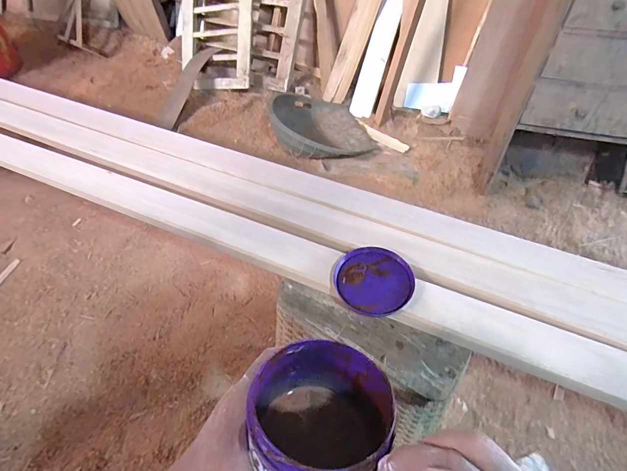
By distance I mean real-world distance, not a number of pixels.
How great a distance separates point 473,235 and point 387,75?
112.4 centimetres

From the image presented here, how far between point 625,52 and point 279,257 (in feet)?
3.828

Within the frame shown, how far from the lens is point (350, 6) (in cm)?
159.6

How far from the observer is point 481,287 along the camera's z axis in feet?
1.628

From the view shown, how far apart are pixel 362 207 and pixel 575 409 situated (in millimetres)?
737

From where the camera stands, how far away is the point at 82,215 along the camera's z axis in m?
1.319

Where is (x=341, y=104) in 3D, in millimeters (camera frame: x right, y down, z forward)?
(127, -599, 1644)

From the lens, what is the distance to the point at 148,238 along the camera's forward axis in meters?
1.230

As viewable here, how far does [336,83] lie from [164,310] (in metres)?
1.226

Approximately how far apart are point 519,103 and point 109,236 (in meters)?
1.412

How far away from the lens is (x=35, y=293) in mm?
1100

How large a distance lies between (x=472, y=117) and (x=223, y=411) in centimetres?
151.2

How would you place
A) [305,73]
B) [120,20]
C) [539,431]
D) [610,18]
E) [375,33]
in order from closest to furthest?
[539,431] < [610,18] < [375,33] < [305,73] < [120,20]

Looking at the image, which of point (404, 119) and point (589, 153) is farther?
point (404, 119)

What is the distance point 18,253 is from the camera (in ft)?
3.996

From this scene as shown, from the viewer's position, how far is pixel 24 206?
1.330 metres

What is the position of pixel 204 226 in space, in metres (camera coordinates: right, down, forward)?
(-0.190, -0.016, 0.624)

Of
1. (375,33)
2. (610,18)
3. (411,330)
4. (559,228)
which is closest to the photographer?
(411,330)

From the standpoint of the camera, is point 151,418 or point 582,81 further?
point 582,81

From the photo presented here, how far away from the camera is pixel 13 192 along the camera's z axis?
136.0cm

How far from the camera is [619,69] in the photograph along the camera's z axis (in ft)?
3.370

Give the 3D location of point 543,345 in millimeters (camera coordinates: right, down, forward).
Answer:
(288, 138, 448)

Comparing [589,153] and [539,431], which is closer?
[539,431]
